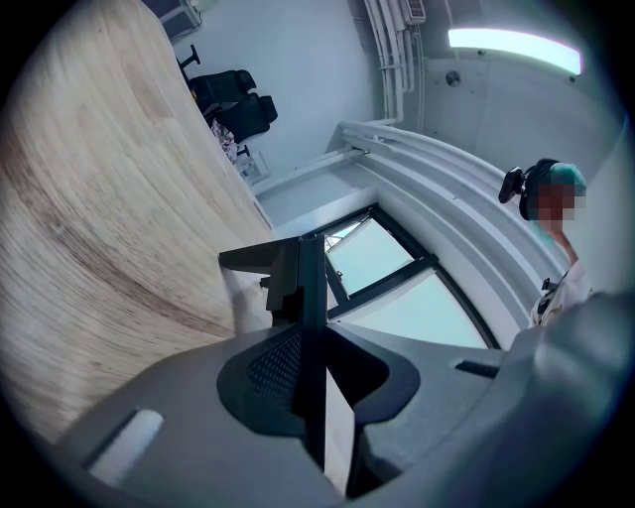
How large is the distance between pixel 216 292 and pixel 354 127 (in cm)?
236.2

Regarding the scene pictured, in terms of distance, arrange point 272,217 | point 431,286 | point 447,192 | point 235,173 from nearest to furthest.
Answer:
point 235,173 → point 447,192 → point 431,286 → point 272,217

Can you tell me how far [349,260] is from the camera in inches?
66.70

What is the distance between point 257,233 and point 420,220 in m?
1.372

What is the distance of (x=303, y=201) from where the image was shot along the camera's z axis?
5.606ft

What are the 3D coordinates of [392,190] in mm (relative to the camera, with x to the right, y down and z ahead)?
(803, -642, 1437)

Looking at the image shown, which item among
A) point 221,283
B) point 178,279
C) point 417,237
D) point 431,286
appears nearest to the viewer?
point 178,279

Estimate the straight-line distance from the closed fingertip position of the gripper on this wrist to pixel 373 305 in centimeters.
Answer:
121.3

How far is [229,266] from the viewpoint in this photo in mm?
148

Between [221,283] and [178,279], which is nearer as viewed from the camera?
[178,279]

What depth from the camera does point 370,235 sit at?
173.6 centimetres

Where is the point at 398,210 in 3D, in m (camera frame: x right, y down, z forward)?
(0.847, -0.421, 1.422)

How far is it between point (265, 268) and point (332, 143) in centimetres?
265.1

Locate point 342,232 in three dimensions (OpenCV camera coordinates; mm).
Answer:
(327, -235, 1864)

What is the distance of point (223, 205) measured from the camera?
21.7 cm

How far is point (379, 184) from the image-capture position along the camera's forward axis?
1.560m

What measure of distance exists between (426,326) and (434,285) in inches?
14.44

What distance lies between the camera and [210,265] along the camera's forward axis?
134 mm

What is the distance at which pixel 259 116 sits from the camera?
142.3 centimetres

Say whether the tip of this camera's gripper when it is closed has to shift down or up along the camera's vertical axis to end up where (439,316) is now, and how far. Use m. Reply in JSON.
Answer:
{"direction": "down", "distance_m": 0.471}

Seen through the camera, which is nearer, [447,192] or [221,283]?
[221,283]

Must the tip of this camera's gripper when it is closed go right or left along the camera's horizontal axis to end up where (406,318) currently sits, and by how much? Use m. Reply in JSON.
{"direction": "right", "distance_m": 0.710}

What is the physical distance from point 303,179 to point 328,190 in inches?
24.48

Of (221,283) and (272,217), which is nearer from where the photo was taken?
(221,283)

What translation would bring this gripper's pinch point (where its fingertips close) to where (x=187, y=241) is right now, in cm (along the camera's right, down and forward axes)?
(-12.6, -6.2, 0.2)

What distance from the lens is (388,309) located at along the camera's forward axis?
3.690 ft

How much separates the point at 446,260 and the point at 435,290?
273 millimetres
